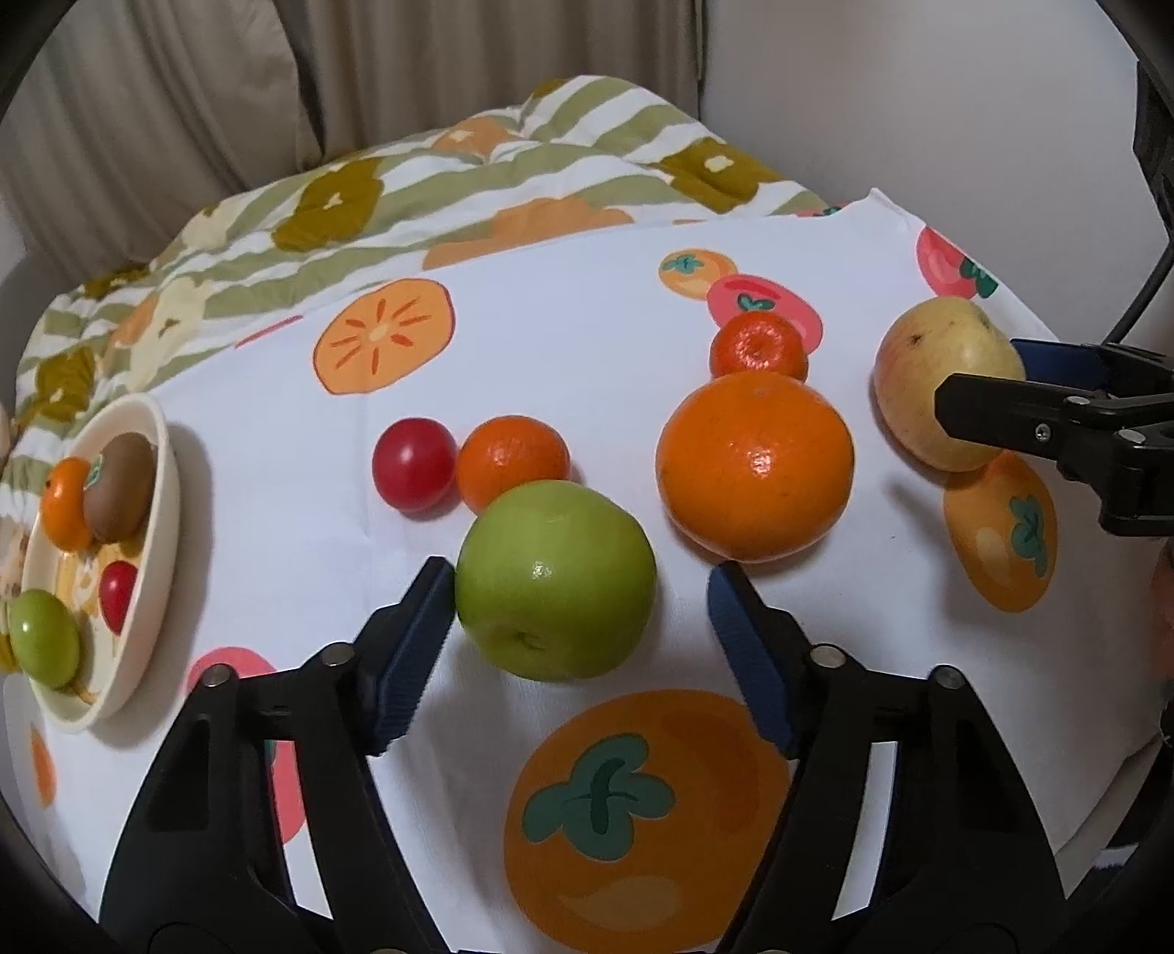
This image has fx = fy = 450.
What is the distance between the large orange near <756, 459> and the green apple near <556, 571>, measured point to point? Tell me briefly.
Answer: My estimate is 58 millimeters.
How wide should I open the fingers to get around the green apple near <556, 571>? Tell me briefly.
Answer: Roughly 48 millimeters.
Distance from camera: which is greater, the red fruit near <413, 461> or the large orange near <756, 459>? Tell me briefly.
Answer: The red fruit, it's more distant.
